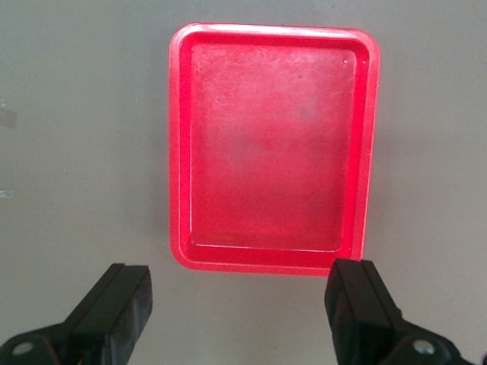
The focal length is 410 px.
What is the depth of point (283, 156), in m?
0.560
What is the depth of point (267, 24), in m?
0.528
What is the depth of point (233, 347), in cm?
62.1
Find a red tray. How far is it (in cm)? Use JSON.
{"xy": [273, 104], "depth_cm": 54.7}
